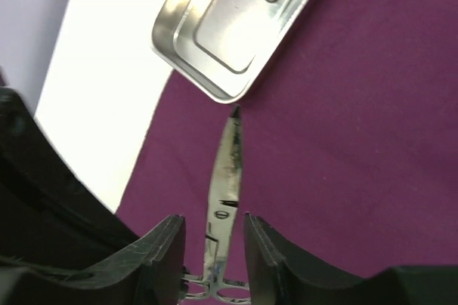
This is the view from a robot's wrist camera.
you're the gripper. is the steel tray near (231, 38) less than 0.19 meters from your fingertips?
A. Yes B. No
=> B
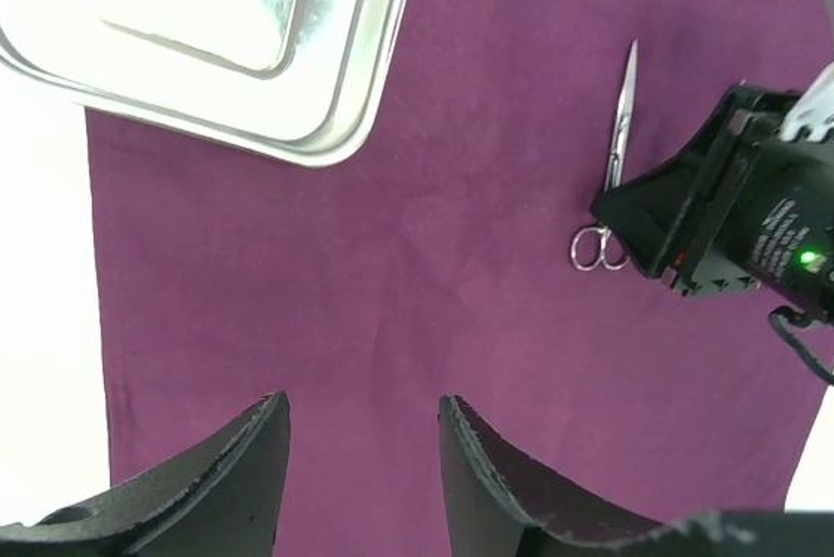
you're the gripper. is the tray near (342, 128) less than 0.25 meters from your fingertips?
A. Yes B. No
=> A
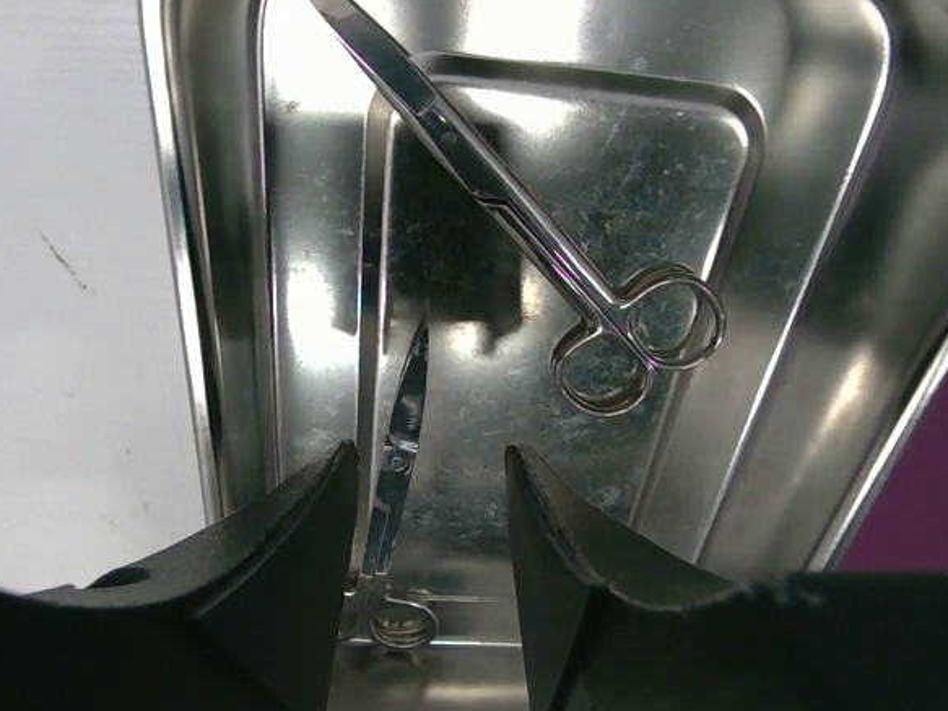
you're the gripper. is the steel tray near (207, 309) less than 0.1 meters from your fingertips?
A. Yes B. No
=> A
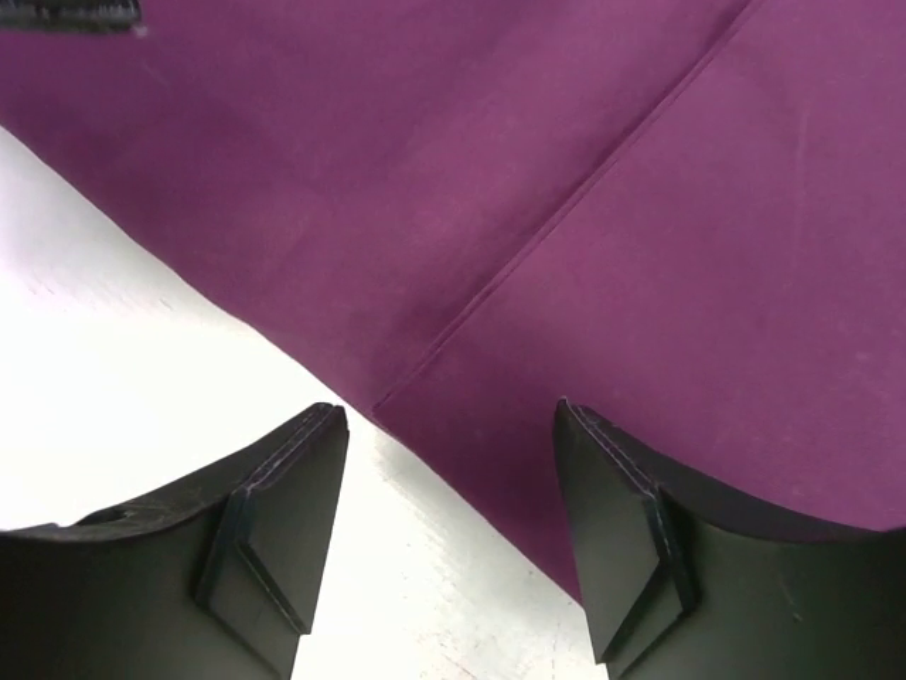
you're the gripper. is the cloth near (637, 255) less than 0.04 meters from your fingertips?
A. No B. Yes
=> A
